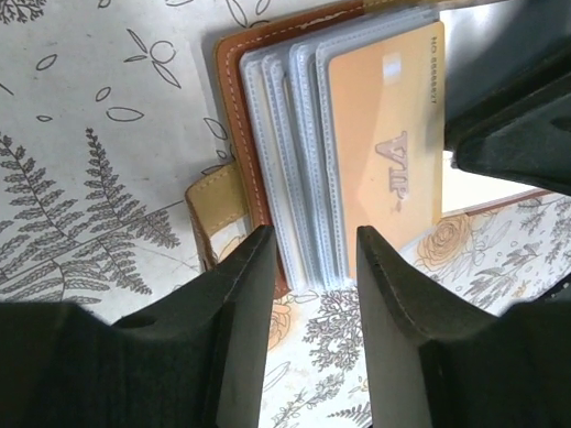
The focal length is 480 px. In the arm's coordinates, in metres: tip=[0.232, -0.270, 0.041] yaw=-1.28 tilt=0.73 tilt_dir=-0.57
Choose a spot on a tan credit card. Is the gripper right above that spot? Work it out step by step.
Tan credit card: pixel (384, 142)
Spot straight below the gripper: (293, 209)
Offset right in the image ≈ 0.032 m
Offset up in the image ≈ 0.020 m
Image right, in the arm's axes = (cos(yaw), sin(yaw)) = (cos(-1.28), sin(-1.28)) = (0.287, -0.958)
Image up, in the arm's axes = (-sin(yaw), cos(yaw)) = (0.958, 0.287)
Move = offset right * image right + offset up * image up = 0.032 * (0.287, -0.958) + 0.020 * (0.958, 0.287) = (0.028, -0.025) m
Goal = tip + move = (0.232, -0.270) + (0.028, -0.025) = (0.260, -0.295) m
Distance to move = sqrt(0.028^2 + (-0.025)^2) = 0.038 m
Lined up (within 0.02 m)? 0.038 >= 0.02, so no
